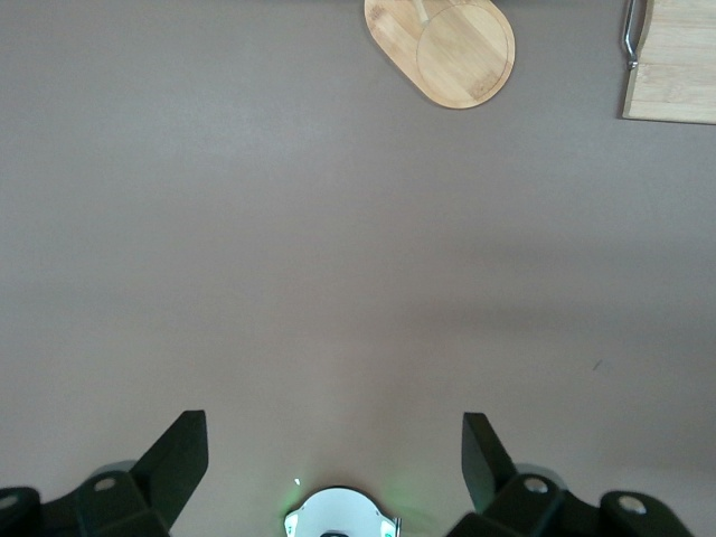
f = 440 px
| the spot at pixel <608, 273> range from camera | 63 cm |
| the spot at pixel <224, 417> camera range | 71 cm |
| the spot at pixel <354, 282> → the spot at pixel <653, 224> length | 44 cm |
